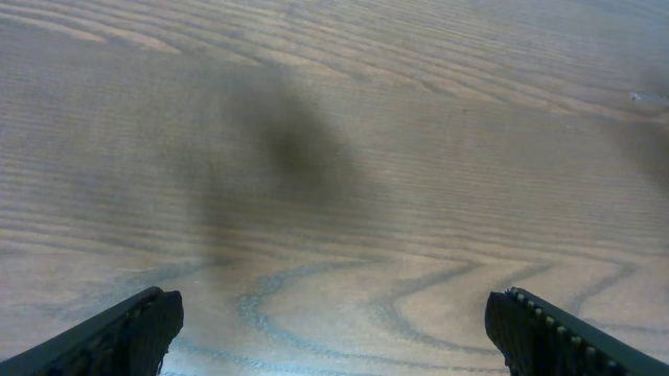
The point at column 435, row 205 is at a depth of 323 millimeters.
The point at column 537, row 251 lies at roughly 336 millimeters from the camera.
A string stretched from the point at column 167, row 79 to the point at column 184, row 331 would measure 209 millimeters.
From the look of it, the point at column 464, row 122 is 361 millimeters from the camera.
